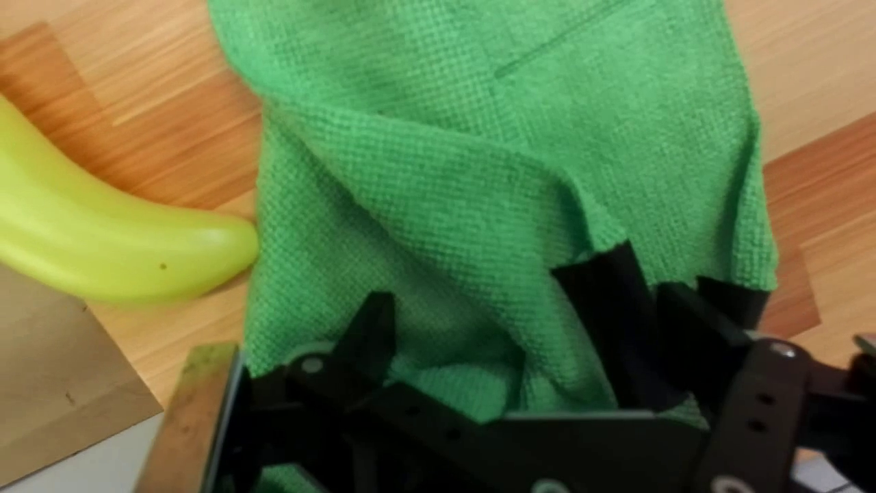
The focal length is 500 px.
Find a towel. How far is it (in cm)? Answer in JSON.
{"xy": [425, 163], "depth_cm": 12.7}
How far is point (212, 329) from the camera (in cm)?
15.9
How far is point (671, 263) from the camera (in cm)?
15.6
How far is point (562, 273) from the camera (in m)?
0.143
